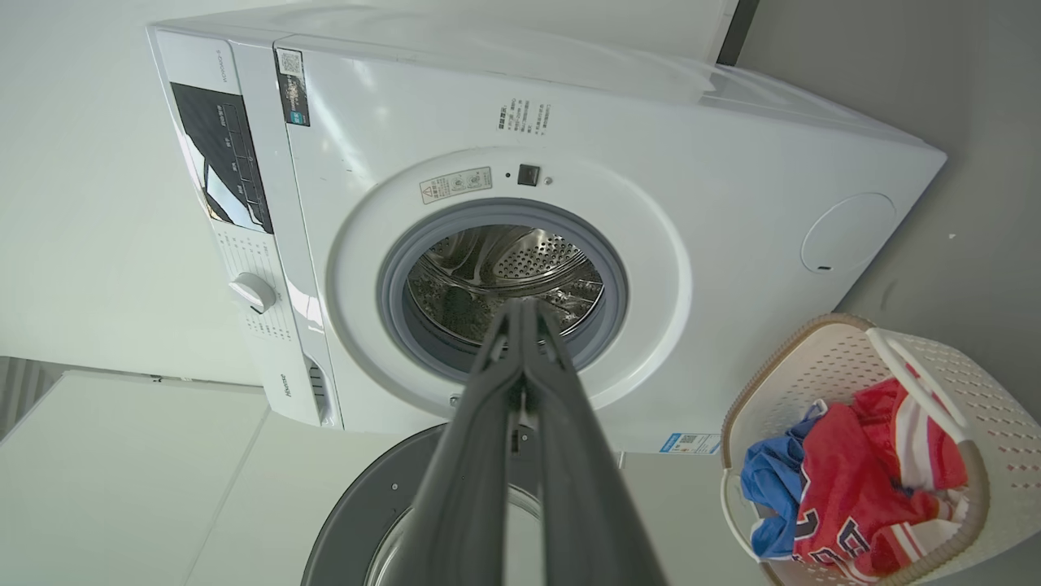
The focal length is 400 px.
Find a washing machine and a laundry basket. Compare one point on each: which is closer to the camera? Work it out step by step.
Washing machine: at (450, 161), depth ≈ 42.5 cm
Laundry basket: at (843, 355), depth ≈ 47.4 cm
Depths: 42.5 < 47.4
Closer to the camera: washing machine
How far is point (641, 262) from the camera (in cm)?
51.2
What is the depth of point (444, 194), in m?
0.451
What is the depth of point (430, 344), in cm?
62.5
